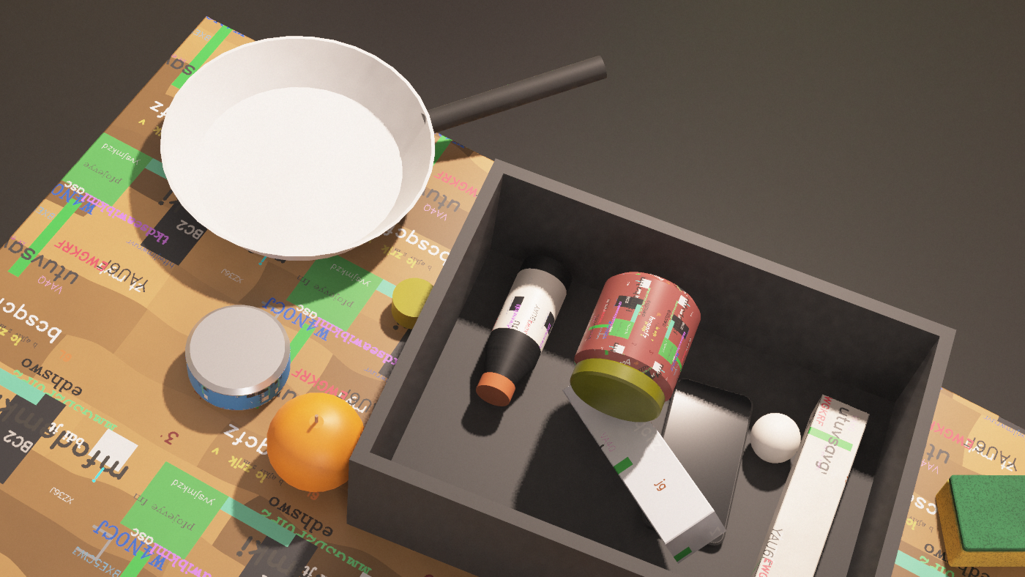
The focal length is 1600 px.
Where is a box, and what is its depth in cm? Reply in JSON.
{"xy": [654, 479], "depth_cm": 124.1}
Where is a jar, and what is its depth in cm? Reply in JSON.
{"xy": [635, 346], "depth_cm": 122.6}
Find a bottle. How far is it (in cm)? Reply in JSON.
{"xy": [523, 327], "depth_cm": 133.4}
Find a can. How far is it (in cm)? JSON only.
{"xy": [238, 357], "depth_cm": 130.7}
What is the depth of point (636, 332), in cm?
123.1
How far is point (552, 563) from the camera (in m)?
1.195
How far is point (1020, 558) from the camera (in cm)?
130.3
